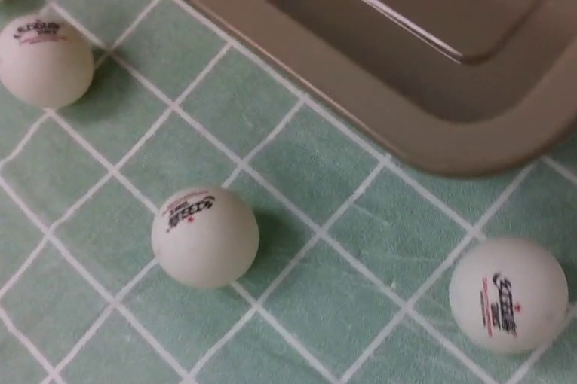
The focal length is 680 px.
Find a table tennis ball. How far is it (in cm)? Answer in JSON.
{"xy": [509, 287], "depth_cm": 21.8}
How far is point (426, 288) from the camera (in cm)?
26.5
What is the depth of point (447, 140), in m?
0.180
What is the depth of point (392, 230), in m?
0.274
